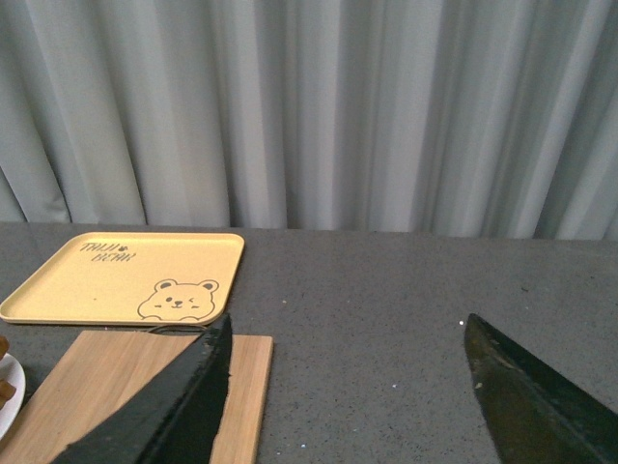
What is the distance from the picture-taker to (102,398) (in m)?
0.392

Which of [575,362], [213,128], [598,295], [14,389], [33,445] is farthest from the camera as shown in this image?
[213,128]

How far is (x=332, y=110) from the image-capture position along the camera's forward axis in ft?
2.066

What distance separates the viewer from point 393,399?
405 millimetres

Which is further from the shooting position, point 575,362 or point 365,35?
point 365,35

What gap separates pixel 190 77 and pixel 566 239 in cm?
71.5

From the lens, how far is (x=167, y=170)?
687 mm

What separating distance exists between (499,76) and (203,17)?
458 millimetres

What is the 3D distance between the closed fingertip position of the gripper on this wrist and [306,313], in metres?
0.430

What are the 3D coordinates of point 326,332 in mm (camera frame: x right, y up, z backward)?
(22, -122, -492)

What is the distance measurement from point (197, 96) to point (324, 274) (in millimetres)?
351

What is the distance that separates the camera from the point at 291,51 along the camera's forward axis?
2.026 feet

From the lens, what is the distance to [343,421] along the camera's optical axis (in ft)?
1.255

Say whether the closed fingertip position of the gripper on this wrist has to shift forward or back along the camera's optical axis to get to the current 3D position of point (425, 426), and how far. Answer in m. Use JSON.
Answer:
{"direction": "forward", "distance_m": 0.278}

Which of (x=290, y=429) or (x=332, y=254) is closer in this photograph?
(x=290, y=429)

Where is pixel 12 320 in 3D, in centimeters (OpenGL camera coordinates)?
(-39.5, -11.1, -50.6)

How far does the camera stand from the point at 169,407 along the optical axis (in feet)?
0.219

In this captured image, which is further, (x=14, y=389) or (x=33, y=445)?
(x=14, y=389)

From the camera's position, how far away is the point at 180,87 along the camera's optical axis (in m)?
0.601

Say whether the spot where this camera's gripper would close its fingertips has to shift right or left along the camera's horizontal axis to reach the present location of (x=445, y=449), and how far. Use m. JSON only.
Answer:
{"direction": "right", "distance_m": 0.120}

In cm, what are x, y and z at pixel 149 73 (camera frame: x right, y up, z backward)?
(-25.1, 25.5, -59.8)

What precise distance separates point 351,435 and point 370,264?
0.304m

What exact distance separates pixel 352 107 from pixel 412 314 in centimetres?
35.3

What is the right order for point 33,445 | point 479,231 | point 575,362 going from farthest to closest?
point 479,231 → point 575,362 → point 33,445

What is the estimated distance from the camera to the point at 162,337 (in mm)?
463

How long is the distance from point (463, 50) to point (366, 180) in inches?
10.27

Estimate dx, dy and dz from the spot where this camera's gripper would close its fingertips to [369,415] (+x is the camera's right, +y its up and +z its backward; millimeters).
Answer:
(53, -159, -289)
